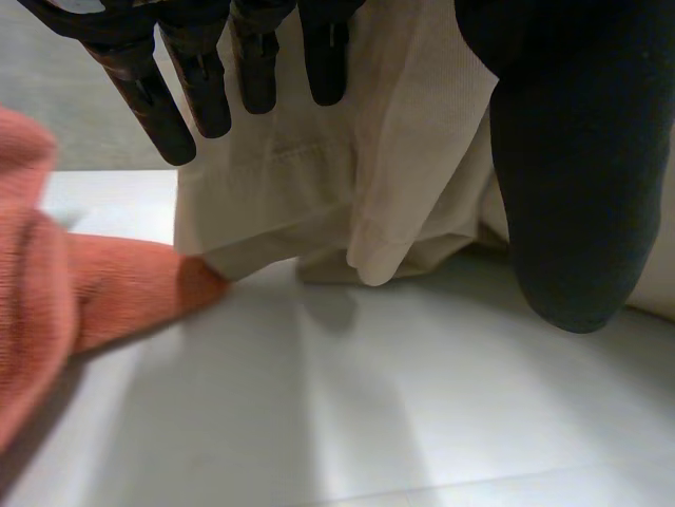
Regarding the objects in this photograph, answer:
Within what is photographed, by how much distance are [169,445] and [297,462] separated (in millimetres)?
56

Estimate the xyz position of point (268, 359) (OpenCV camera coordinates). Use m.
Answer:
(-0.038, 0.055, 0.222)

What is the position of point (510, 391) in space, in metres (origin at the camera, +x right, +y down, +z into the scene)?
(0.091, 0.071, 0.216)

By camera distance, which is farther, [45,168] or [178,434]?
[45,168]

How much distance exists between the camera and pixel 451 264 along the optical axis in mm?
315

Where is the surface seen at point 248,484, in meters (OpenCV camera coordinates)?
(-0.036, 0.090, 0.163)

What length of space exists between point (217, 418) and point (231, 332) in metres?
0.060

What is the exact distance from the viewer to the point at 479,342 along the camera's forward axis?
0.806 feet

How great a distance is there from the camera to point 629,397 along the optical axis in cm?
21.8

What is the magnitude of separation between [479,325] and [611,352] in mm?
80

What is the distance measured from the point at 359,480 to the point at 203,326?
125mm

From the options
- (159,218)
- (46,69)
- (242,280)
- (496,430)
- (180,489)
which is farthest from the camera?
(46,69)

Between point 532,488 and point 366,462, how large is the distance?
2.70 inches

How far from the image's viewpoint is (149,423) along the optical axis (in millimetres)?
184

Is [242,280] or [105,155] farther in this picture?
[105,155]

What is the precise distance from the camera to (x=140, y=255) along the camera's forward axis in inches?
9.54

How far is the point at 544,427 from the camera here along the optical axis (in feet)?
0.649

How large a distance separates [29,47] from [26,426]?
1.787 feet

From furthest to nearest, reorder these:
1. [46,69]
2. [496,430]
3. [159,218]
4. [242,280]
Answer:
[46,69] → [159,218] → [242,280] → [496,430]

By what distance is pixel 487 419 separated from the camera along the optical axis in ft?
0.653

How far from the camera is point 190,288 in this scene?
0.824 ft

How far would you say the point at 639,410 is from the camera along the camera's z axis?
21.1 centimetres

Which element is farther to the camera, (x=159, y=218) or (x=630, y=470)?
(x=159, y=218)
